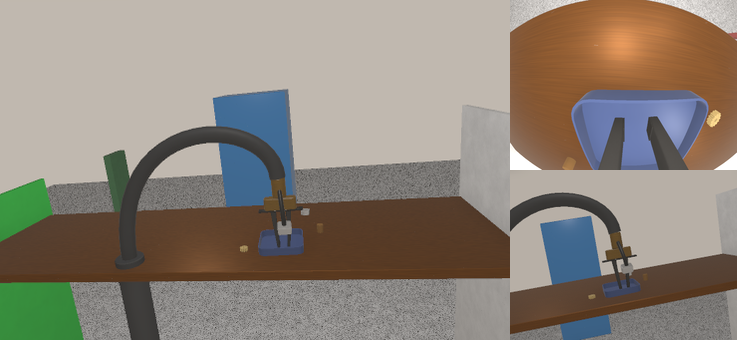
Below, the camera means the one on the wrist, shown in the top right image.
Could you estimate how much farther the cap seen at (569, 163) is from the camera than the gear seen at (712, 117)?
27 mm more distance.

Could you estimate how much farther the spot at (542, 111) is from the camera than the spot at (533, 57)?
22 mm more distance.

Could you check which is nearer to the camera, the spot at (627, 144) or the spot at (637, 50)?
The spot at (637, 50), I think.

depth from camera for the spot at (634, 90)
About 93 mm.

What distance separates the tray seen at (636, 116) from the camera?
The tray seen at (636, 116) sits about 99 mm away.

